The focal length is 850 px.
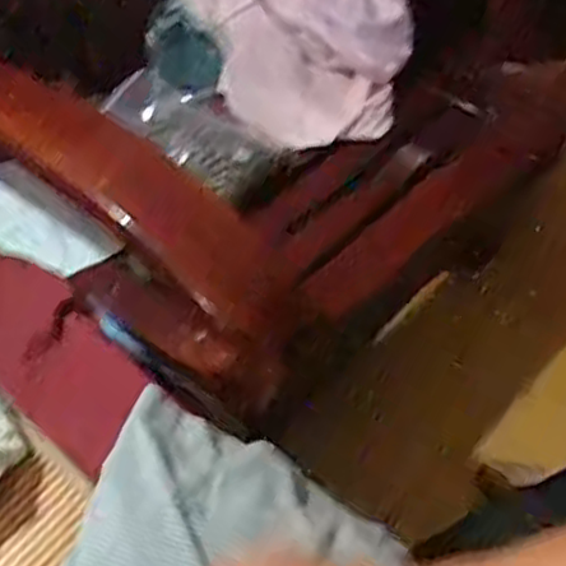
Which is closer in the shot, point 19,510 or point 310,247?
point 19,510

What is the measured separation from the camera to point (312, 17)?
104.8cm

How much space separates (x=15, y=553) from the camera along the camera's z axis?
1.946ft

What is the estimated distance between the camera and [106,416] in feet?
2.276

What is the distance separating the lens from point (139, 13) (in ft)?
3.679

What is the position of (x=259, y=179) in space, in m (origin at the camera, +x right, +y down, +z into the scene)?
(-0.029, -0.125, 1.014)

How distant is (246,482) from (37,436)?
6.29 inches

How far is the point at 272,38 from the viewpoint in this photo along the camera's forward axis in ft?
3.436

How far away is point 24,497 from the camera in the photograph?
607mm

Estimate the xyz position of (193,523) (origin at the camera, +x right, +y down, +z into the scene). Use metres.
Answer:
(-0.063, 0.165, 0.594)

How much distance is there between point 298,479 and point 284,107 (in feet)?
1.845

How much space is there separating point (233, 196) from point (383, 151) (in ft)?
0.630

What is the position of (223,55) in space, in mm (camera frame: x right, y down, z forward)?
(-77, -294, 1081)

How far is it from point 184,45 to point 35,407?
23.95 inches

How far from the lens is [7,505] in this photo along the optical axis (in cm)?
60.2

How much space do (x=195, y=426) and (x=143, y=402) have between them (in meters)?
0.045

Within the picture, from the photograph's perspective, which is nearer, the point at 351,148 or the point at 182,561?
the point at 182,561

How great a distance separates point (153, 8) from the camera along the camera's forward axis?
1117 mm

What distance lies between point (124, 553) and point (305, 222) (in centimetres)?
55.0

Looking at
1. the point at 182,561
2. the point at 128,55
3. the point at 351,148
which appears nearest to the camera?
the point at 182,561

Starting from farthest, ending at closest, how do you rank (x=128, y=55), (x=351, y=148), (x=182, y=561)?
(x=128, y=55) > (x=351, y=148) > (x=182, y=561)

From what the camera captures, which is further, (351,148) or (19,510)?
(351,148)

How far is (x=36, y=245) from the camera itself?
92.1 cm
